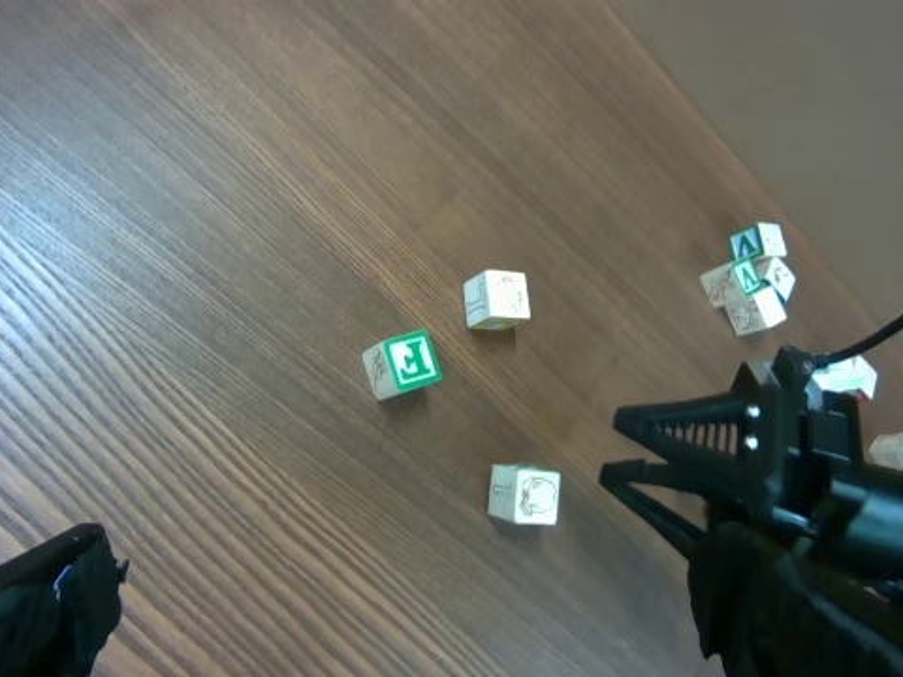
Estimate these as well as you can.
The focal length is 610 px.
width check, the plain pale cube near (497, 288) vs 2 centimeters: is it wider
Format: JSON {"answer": true}
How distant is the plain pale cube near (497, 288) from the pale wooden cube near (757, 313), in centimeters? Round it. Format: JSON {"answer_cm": 26}
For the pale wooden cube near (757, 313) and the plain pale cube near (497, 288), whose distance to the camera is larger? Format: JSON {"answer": "pale wooden cube"}
